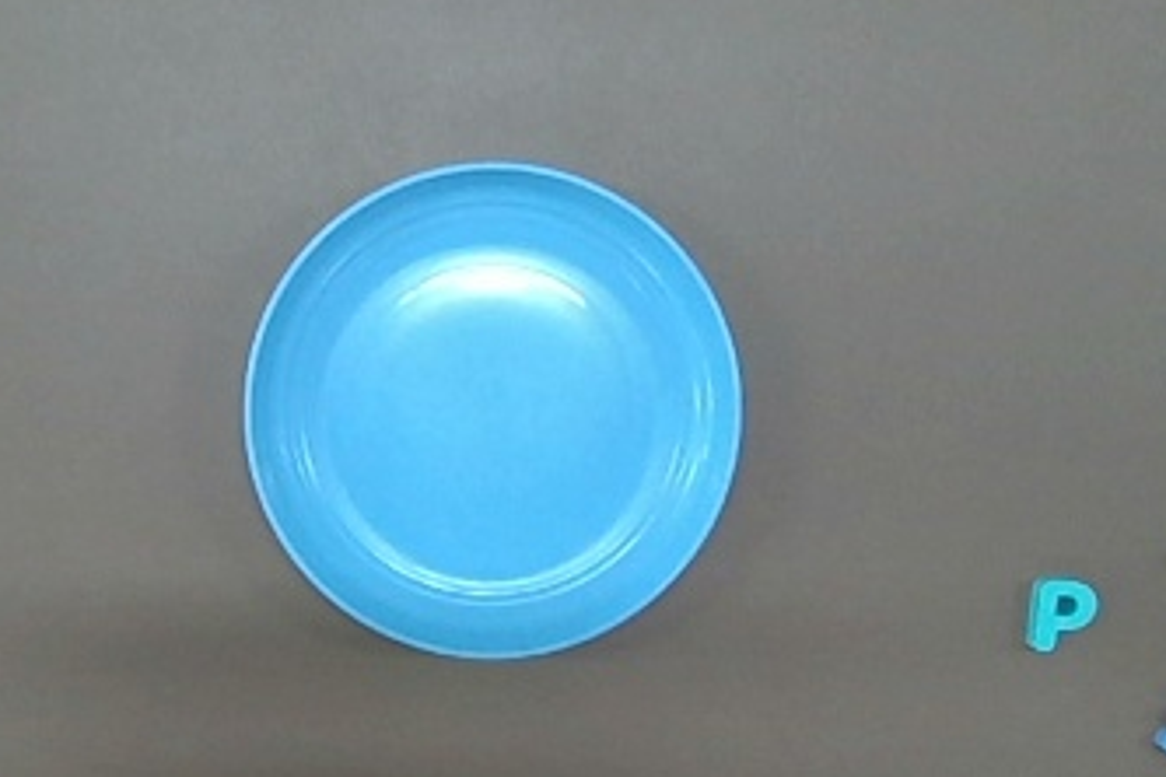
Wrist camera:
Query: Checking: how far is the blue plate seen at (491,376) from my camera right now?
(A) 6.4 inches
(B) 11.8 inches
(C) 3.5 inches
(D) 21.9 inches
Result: D
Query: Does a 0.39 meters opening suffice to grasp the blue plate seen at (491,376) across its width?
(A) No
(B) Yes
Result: B
